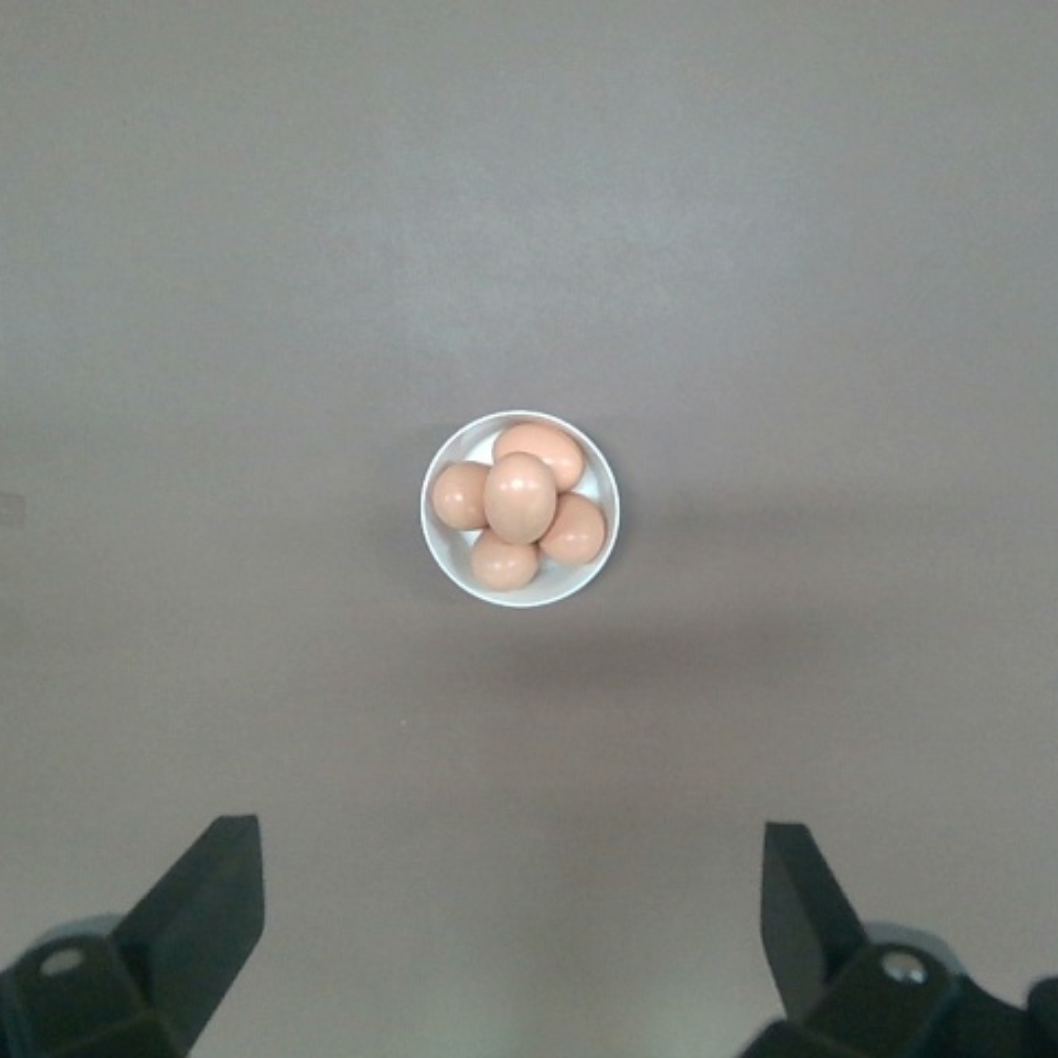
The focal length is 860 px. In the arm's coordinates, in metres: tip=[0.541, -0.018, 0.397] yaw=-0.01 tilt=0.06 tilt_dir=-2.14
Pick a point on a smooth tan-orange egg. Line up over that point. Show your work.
Smooth tan-orange egg: at (574, 541)
Spot straight below the gripper: (571, 534)
Offset right in the image ≈ 0.002 m
Offset up in the image ≈ -0.004 m
Image right, in the arm's axes = (cos(yaw), sin(yaw)) = (cos(-0.01), sin(-0.01)) = (1.000, -0.010)
Image up, in the arm's axes = (-sin(yaw), cos(yaw)) = (0.010, 1.000)
Move = offset right · image right + offset up · image up = 0.002 · (1.000, -0.010) + (-0.004) · (0.010, 1.000) = (0.002, -0.004) m
Target = tip + move = (0.541, -0.018) + (0.002, -0.004) = (0.543, -0.022) m
Length of the move = √(0.002² + (-0.004)²) = 0.004 m
Lined up before the move (within 0.02 m)? 0.004 < 0.02, so yes
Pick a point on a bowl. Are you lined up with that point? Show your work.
Bowl: at (558, 583)
Spot straight below the gripper: (571, 534)
Offset right in the image ≈ -0.009 m
Offset up in the image ≈ -0.033 m
Image right, in the arm's axes = (cos(yaw), sin(yaw)) = (cos(-0.01), sin(-0.01)) = (1.000, -0.010)
Image up, in the arm's axes = (-sin(yaw), cos(yaw)) = (0.010, 1.000)
Move = offset right · image right + offset up · image up = -0.009 · (1.000, -0.010) + (-0.033) · (0.010, 1.000) = (-0.009, -0.033) m
Target = tip + move = (0.541, -0.018) + (-0.009, -0.033) = (0.532, -0.051) m
Length of the move = √((-0.009)² + (-0.033)²) = 0.034 m
Lined up (within 0.02 m)? 0.034 ≥ 0.02, so no
